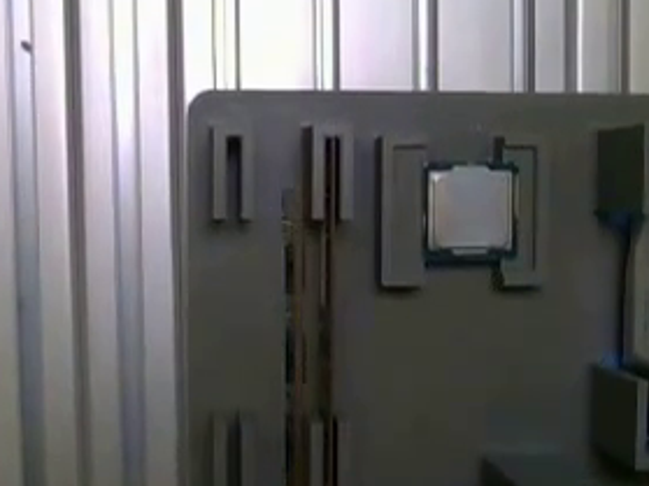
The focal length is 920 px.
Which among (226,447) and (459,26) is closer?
(226,447)

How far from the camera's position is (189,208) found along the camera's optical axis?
1.141 feet

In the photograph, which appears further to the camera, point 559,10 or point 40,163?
point 559,10

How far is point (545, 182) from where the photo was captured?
0.359 metres

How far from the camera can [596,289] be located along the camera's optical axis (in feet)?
1.222

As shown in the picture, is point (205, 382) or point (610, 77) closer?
point (205, 382)

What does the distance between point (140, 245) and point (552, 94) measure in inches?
6.68

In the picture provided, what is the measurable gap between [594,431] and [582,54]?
14.9cm

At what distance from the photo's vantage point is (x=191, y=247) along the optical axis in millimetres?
348

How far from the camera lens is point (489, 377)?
1.204 feet

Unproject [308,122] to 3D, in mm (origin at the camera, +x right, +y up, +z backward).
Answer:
(-7, 46, -352)

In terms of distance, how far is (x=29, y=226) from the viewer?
0.347 meters

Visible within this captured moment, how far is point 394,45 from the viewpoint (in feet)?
1.200

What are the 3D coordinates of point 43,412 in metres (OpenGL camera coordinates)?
(-0.110, -0.067, -0.350)

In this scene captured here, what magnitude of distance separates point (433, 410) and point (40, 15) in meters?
0.216

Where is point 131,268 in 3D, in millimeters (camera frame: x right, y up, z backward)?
(-76, -10, -354)

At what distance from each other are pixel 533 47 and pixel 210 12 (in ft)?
0.421

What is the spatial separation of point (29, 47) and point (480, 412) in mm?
226

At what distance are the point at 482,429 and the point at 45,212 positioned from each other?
0.191 m

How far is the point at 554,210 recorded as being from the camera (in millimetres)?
368

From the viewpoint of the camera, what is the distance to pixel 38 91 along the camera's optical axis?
1.135ft
